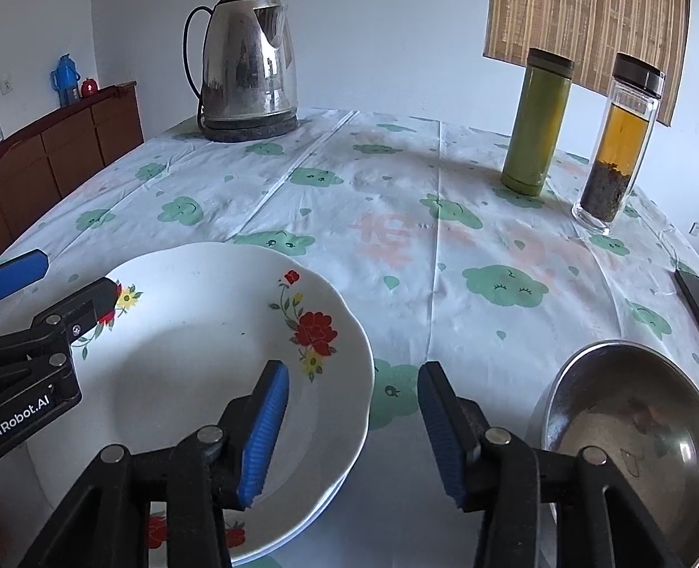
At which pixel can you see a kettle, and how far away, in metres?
[248, 64], 0.416 metres

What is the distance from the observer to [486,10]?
3.654 ft

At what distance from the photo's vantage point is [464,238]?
0.292 metres

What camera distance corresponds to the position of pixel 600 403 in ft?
0.420

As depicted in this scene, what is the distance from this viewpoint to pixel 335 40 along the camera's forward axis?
54.06 inches

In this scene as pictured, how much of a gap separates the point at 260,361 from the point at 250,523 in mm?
92

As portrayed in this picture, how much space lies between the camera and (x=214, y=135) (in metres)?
0.471

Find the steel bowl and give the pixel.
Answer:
(631, 432)

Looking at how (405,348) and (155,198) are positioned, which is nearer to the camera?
(405,348)

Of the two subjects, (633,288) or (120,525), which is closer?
(120,525)

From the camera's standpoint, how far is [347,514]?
0.129 m

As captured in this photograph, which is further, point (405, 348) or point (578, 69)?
point (578, 69)

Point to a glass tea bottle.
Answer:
(616, 136)

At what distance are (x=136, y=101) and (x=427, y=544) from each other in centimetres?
260.0

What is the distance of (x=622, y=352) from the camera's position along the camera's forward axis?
0.127 m

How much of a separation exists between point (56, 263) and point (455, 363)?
362 millimetres

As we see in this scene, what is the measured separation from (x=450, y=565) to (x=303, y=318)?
0.144m

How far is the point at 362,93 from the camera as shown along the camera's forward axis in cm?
154.1

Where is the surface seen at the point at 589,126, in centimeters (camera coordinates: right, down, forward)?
(124.7, -81.6, 131.0)

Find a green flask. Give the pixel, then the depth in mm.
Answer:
(539, 120), 324 mm

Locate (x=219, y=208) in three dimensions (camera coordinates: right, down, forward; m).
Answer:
(-0.128, -0.075, 0.315)
